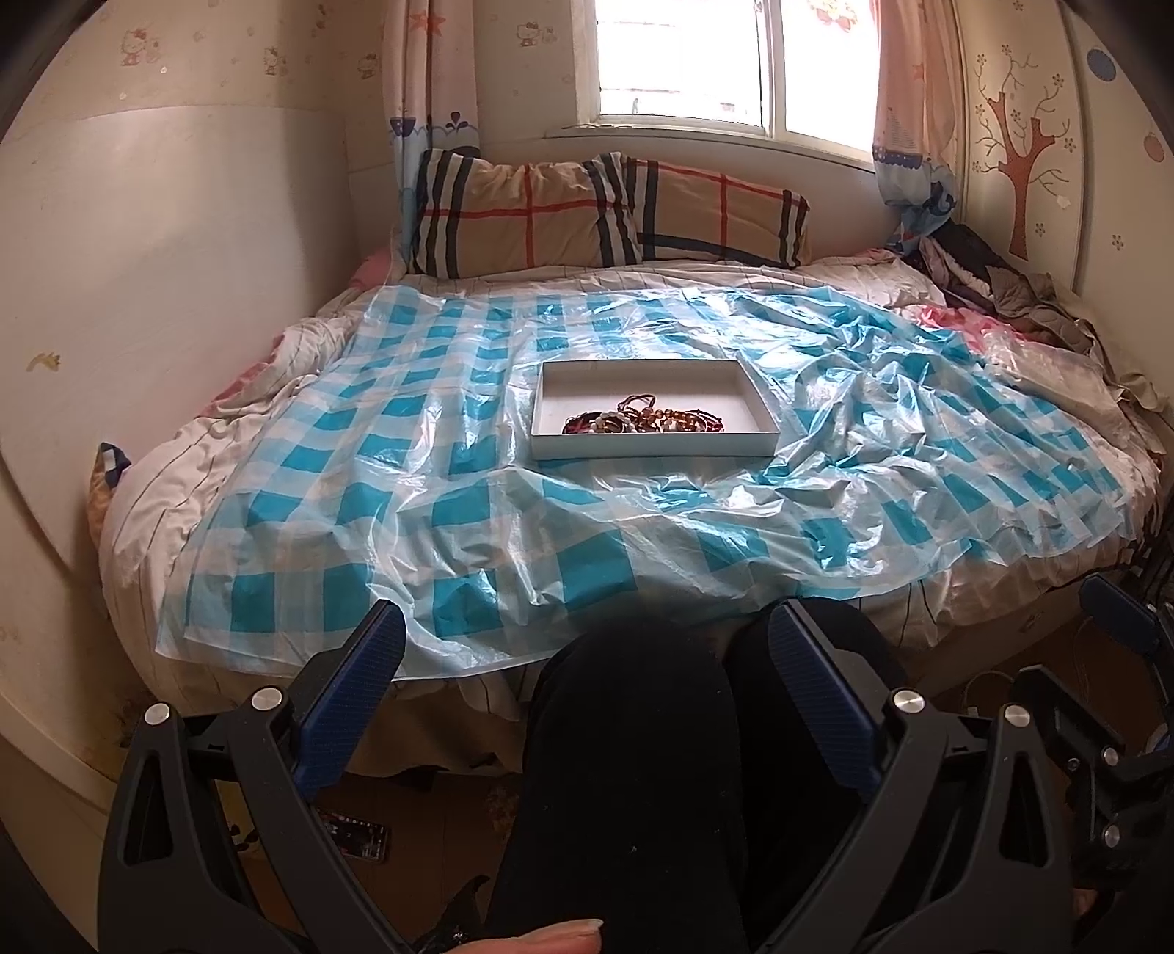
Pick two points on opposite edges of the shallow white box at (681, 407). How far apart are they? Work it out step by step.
True size ~ 30.9 cm
Endpoints: (534, 410), (766, 406)
Size in the image = sqrt((766 - 534)**2 + (410 - 406)**2) = 232 px
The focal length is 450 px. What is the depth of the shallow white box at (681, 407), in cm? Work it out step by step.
Distance from the camera = focal length * true size / size in the image = 450 * 30.9 / 232 = 59.9 cm
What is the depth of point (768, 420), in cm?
52.7
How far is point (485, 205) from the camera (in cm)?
105.0
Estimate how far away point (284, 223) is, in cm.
83.7
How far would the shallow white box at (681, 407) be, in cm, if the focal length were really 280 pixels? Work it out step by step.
Distance from the camera = focal length * true size / size in the image = 280 * 30.9 / 232 = 37.3 cm
